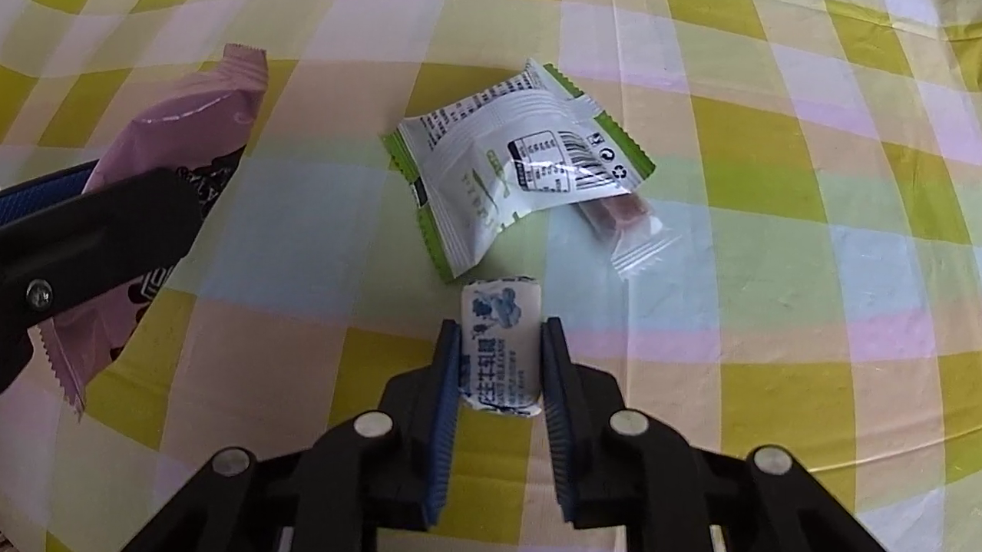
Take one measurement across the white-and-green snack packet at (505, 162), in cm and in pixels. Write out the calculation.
Physical size ≈ 6.6 cm
Edge pixels: (419, 205), (606, 114)
Size in pixels = √((606 − 419)² + (205 − 114)²) = 208 px
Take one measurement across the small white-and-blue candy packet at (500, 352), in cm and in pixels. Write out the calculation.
Physical size ≈ 3.4 cm
Edge pixels: (500, 413), (502, 278)
Size in pixels = √((502 − 500)² + (413 − 278)²) = 135 px
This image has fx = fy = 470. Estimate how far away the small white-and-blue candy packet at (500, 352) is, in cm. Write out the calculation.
Depth = focal length × physical size / size in pixels = 470 × 3.4 / 135 = 11.8 cm
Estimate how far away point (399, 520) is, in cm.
6.4
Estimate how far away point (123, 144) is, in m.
0.067
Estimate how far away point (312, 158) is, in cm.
16.0
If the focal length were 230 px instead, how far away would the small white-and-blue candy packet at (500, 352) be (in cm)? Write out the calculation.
Depth = focal length × physical size / size in pixels = 230 × 3.4 / 135 = 5.8 cm
